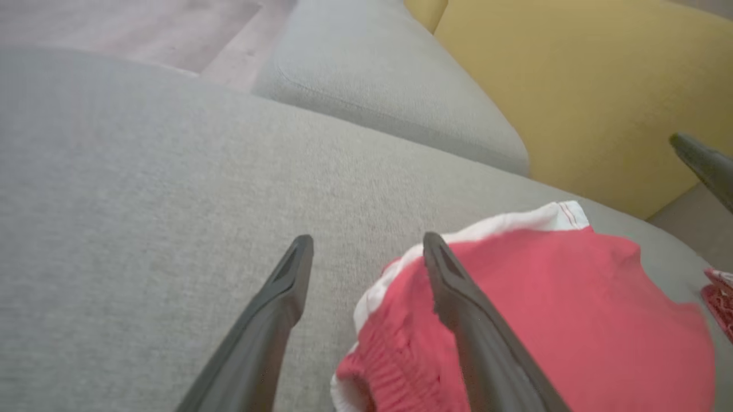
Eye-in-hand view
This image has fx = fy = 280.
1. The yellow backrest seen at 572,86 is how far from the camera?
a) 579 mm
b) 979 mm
a
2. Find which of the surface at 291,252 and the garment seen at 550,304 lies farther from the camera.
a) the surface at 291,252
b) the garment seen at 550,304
b
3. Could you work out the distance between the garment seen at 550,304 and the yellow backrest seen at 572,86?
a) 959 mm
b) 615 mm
b
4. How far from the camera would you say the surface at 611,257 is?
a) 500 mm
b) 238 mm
b
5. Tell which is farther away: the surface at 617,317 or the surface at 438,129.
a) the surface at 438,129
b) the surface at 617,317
a
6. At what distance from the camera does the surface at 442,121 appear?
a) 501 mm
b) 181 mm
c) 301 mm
a
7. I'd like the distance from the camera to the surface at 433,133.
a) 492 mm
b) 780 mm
a
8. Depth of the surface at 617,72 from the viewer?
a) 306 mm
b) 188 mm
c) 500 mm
c
